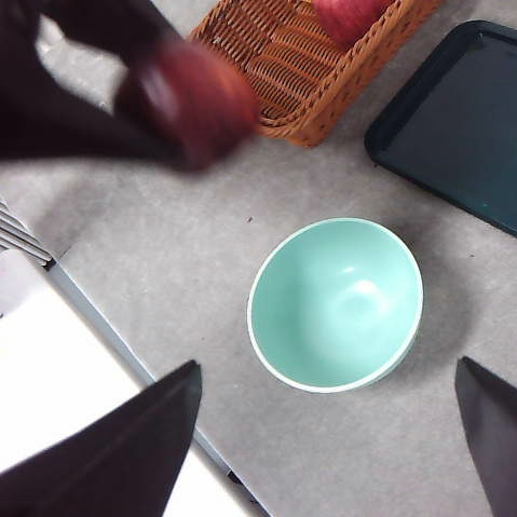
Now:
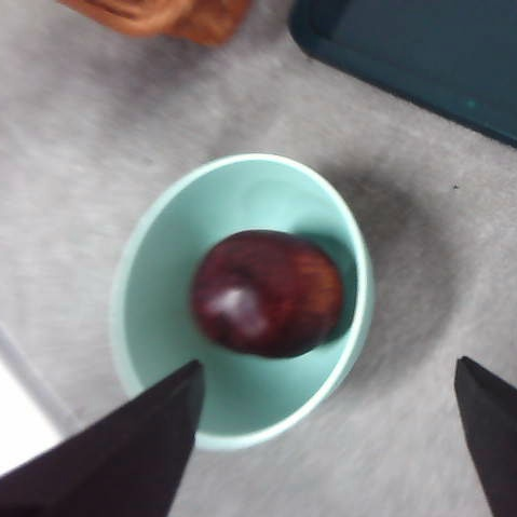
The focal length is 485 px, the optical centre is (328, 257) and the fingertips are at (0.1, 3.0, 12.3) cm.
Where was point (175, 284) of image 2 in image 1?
[278, 299]
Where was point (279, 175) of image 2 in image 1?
[363, 232]
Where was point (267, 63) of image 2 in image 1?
[345, 163]
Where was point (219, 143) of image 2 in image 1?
[306, 212]
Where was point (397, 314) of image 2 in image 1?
[429, 334]
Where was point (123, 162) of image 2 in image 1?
[231, 218]
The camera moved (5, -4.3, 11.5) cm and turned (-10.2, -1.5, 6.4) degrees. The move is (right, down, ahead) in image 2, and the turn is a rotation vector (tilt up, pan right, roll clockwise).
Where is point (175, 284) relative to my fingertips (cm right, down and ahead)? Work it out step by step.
Match in image 1: (278, 299)
Lens distortion: small
Without the rotation = (278, 299) rotated by (10.2, 1.5, -6.4) degrees = (291, 217)
Shift in x = 291 - 175 = 116 px
Pixels from centre = 291 - 328 = -37 px
Depth = (focal length · move right - pixels from centre · move ahead) / shift = (485 · 5 - (-37) · 11.5) / 116 = (2425 - (-425.5)) / 116 = 2850.5 / 116 = 24.6 cm
Right of the camera = (x - centre x) · depth / focal length = (175 - 328) · 24.6 / 485 = -7.8 cm
Down from the camera = (y - centre y) · depth / focal length = (284 - 257) · 24.6 / 485 = 1.4 cm
Offset = (right, down, depth) - fingertips = (-7.8, 1.4, 24.6) - (0.1, 3.0, 12.3) = (-7.9, -1.6, 12.3) cm
Is that point where the fingertips would close? no
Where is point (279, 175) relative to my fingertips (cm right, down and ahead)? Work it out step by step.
Match in image 1: (363, 232)
Lens distortion: small
Without the rotation = (363, 232) rotated by (10.2, 1.5, -6.4) degrees = (369, 139)
Shift in x = 369 - 279 = 90 px
Pixels from centre = 369 - 328 = 41 px
Depth = (focal length · move right - pixels from centre · move ahead) / shift = (485 · 5 - 41 · 11.5) / 90 = (2425 - 471.5) / 90 = 1953.5 / 90 = 21.7 cm
Right of the camera = (x - centre x) · depth / focal length = (279 - 328) · 21.7 / 485 = -2.2 cm
Down from the camera = (y - centre y) · depth / focal length = (175 - 257) · 21.7 / 485 = -3.7 cm
Offset = (right, down, depth) - fingertips = (-2.2, -3.7, 21.7) - (0.1, 3.0, 12.3) = (-2.3, -6.7, 9.4) cm
Is that point where the fingertips would close? no
